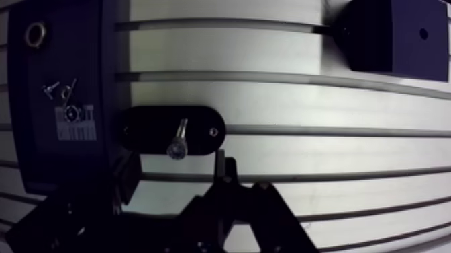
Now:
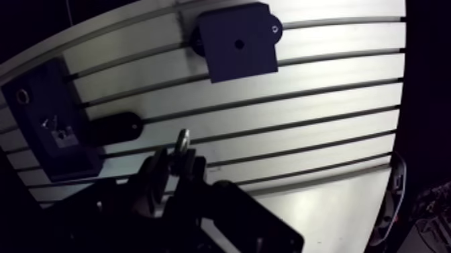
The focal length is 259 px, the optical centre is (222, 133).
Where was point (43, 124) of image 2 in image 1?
[48, 89]
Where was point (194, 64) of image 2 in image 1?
[330, 62]
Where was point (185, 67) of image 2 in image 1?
[316, 61]
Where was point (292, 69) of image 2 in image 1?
[420, 102]
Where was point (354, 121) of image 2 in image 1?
out of view
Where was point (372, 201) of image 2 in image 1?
out of view
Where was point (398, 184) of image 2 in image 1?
out of view
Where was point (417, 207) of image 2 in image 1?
out of view
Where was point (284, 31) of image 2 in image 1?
hidden
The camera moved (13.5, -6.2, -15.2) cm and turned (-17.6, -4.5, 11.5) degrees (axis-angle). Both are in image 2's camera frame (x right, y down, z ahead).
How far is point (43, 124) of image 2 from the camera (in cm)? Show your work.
Same point in image 1: (48, 89)
Lens distortion: too large to triangulate
Depth ≈ 36.7 cm
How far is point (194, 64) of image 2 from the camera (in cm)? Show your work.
Same point in image 1: (330, 62)
Lens distortion: too large to triangulate
Depth ≈ 33.8 cm
